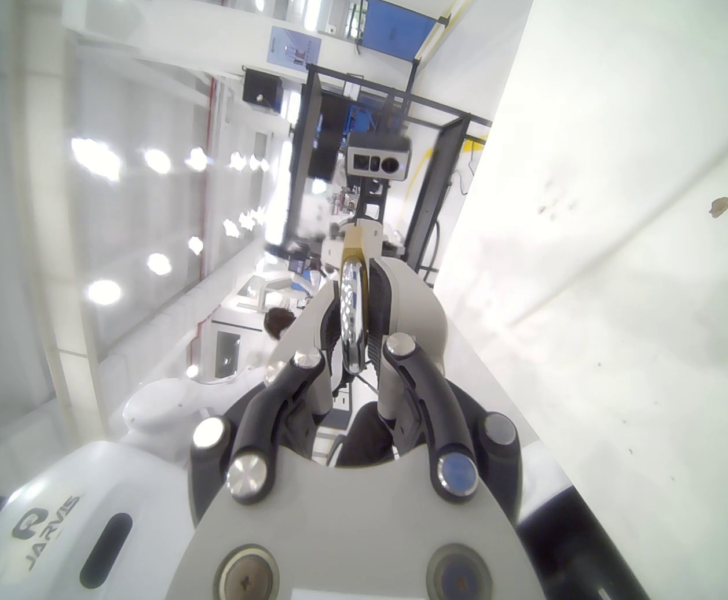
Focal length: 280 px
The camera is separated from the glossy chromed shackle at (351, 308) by 11 cm.
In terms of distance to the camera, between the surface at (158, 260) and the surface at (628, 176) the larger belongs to the surface at (158, 260).
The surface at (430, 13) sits 336 cm from the camera.
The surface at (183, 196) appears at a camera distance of 438 cm.
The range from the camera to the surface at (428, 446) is 7 cm.
